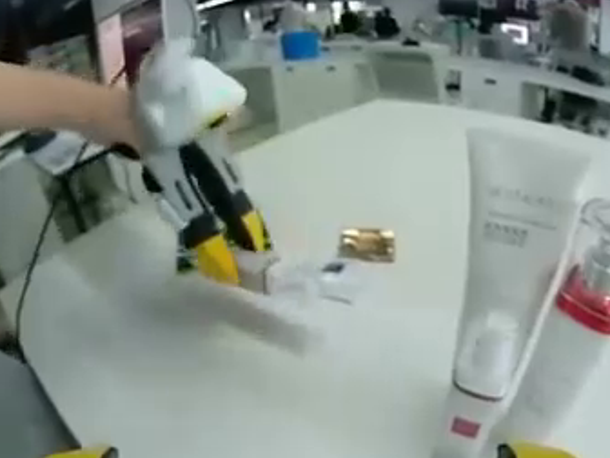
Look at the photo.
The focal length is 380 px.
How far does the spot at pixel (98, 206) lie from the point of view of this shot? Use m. About 1.699 m from the camera.
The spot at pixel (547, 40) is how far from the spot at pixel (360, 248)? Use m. I get 4.343 m.
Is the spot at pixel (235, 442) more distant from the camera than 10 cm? Yes
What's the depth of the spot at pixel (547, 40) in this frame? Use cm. Depth: 322.0 cm.
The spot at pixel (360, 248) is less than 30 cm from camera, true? No
